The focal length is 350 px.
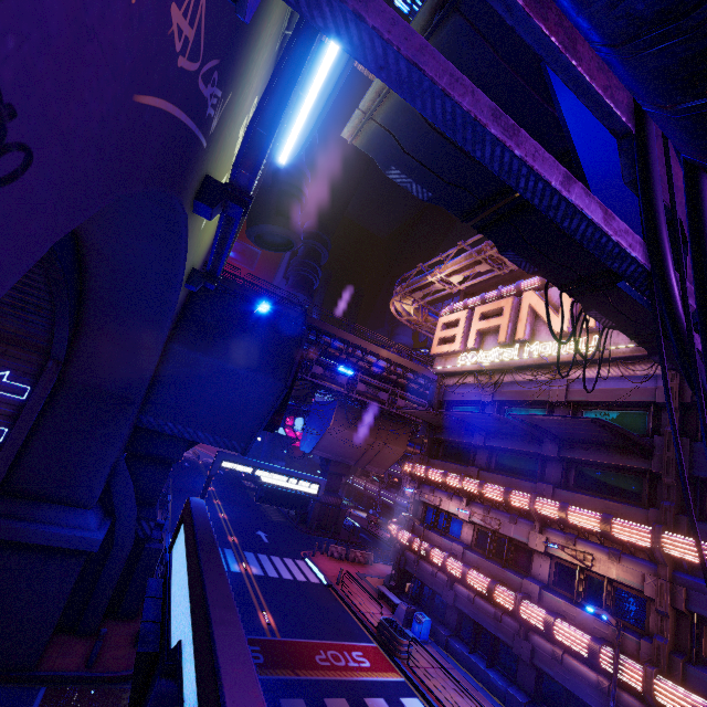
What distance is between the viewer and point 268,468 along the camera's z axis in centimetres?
1600

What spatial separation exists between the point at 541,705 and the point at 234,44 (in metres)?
24.4

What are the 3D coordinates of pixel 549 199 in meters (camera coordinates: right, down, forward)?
(1.31, -1.03, 2.37)

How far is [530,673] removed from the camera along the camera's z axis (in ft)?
53.4

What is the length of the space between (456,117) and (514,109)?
619cm

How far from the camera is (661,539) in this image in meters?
13.2

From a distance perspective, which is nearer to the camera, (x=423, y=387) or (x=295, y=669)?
(x=295, y=669)

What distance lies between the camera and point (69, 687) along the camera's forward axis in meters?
10.7

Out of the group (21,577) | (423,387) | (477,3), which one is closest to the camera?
(477,3)

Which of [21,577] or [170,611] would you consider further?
[21,577]

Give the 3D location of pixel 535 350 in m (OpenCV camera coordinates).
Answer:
(10.75, -0.16, 20.91)

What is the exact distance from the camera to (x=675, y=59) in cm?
167

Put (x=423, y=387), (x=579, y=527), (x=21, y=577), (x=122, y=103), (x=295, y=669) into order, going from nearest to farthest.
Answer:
(x=122, y=103) → (x=21, y=577) → (x=295, y=669) → (x=579, y=527) → (x=423, y=387)

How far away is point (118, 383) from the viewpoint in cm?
1263

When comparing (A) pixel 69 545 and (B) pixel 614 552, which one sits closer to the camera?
(A) pixel 69 545

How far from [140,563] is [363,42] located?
18836 millimetres

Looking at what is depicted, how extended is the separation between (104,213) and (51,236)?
6710 mm

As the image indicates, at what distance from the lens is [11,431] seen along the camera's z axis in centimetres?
1114

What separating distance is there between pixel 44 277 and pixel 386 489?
57.1 meters

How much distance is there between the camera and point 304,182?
17234 mm

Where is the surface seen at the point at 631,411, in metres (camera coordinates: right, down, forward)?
(13.39, 2.79, 17.03)

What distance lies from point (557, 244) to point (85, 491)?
16.8 m

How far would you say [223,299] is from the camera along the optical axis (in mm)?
14500
